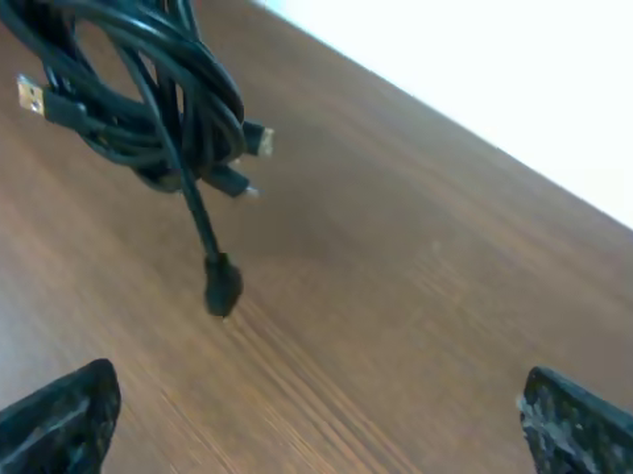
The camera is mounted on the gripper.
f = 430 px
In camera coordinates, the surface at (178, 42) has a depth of 136 mm.
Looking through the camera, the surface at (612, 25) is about 404 mm away.
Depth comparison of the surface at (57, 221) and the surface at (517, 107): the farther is the surface at (517, 107).
